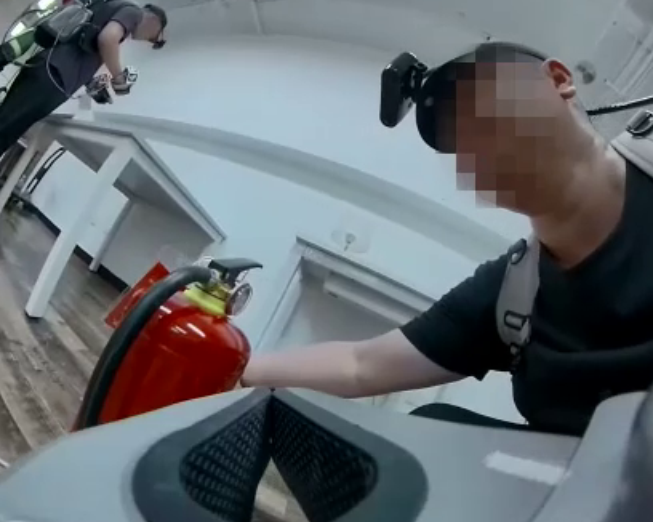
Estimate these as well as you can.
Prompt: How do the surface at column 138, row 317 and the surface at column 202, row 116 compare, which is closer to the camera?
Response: surface at column 138, row 317

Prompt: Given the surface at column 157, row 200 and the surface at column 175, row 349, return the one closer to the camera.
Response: surface at column 175, row 349

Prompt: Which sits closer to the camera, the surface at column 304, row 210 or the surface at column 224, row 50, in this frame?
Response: surface at column 304, row 210

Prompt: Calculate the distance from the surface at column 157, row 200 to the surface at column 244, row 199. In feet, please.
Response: 1.9

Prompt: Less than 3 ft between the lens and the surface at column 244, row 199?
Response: no

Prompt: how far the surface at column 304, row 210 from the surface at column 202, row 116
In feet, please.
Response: 4.2

